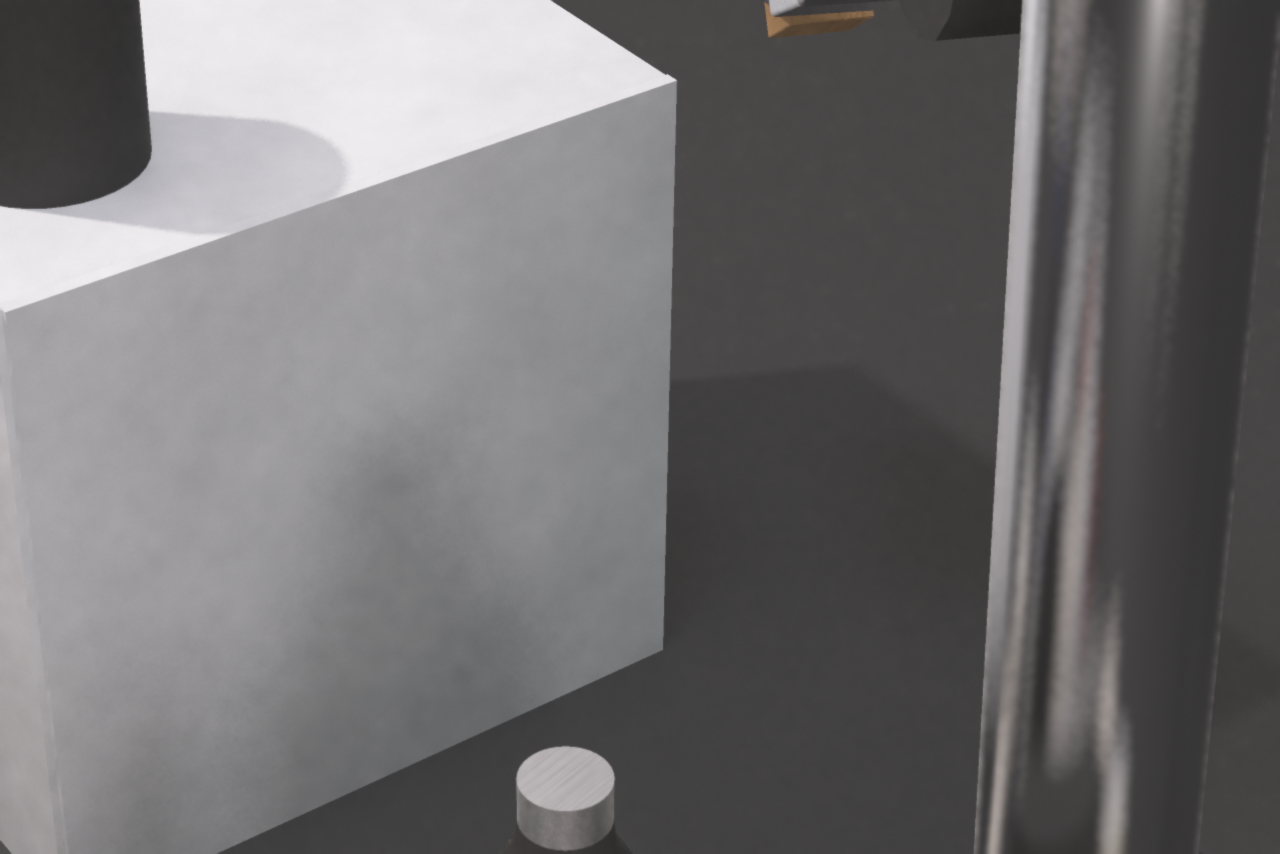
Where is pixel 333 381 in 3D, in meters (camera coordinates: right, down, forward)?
(-0.126, -0.019, 1.304)

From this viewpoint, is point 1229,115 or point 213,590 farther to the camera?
point 213,590

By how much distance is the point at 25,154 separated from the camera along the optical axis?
123.4 cm

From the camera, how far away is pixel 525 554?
56.15 inches

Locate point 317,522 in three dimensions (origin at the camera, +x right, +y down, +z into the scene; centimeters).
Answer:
(-13.6, 4.0, 133.7)

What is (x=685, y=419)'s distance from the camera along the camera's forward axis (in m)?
1.679

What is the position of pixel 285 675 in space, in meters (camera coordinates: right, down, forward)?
(-0.153, 0.108, 1.369)

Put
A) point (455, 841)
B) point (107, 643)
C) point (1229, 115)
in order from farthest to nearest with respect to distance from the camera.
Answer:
point (455, 841) → point (107, 643) → point (1229, 115)

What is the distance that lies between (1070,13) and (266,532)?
510mm

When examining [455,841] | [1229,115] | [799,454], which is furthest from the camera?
[799,454]

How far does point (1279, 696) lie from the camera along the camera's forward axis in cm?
149.6

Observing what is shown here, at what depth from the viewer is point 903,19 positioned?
206.2 centimetres

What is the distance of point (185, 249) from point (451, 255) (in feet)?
0.429

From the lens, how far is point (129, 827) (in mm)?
1355

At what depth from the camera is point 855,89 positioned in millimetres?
1983

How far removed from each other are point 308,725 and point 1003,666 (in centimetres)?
43.6

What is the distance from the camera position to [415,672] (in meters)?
1.419

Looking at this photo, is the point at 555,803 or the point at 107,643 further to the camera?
the point at 107,643

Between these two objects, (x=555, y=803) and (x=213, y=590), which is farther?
(x=213, y=590)

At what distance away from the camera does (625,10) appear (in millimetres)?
2067

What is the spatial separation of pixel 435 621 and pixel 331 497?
10.3cm

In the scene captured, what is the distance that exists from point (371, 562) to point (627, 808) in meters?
0.168

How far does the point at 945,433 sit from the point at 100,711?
0.540 m
